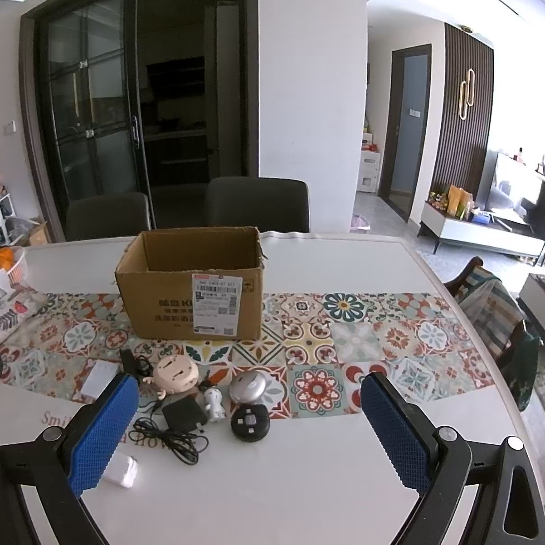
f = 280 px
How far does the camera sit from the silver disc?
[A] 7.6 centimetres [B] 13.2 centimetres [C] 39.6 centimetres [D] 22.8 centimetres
[C]

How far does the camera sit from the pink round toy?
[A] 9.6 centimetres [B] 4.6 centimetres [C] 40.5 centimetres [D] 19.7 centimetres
[C]

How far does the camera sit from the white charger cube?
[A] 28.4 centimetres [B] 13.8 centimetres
[A]

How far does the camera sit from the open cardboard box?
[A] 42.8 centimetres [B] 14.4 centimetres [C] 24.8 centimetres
[A]

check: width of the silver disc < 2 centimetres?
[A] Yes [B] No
[B]

